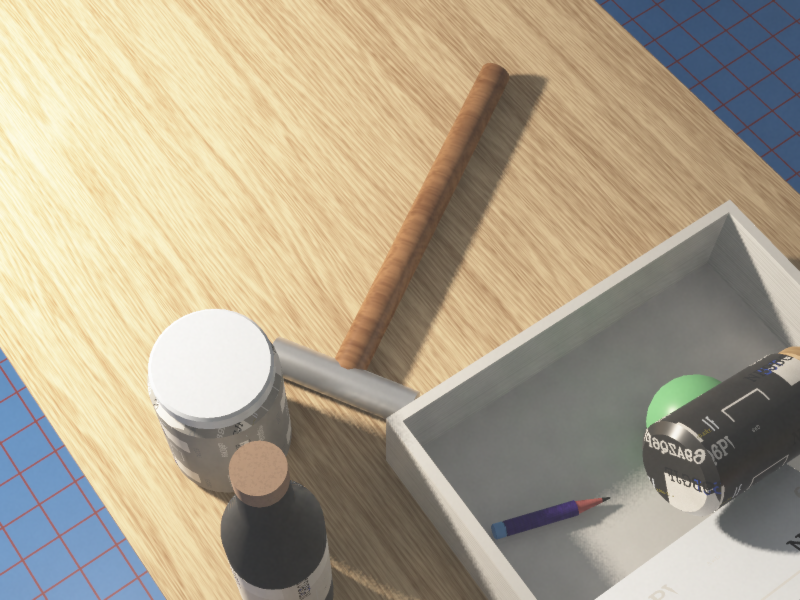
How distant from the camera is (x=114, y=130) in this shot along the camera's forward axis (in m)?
1.032

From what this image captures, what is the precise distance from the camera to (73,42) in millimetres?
1075

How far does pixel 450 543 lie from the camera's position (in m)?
0.860

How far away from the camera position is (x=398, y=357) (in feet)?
3.071

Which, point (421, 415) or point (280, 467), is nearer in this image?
point (280, 467)

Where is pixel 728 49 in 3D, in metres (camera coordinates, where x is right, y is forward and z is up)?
(0.527, 2.044, 0.402)

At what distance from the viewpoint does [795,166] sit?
1936 mm

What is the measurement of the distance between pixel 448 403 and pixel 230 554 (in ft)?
0.672

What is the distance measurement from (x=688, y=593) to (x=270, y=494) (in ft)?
0.937

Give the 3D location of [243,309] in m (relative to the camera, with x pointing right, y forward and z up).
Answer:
(-0.117, 0.954, -0.007)

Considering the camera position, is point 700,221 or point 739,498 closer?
point 739,498

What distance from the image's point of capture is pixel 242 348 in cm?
80.1

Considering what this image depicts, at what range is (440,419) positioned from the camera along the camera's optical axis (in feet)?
2.871

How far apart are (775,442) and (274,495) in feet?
1.051

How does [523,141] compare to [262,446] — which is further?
[523,141]

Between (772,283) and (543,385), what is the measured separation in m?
0.179

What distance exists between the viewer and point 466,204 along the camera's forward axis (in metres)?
1.000
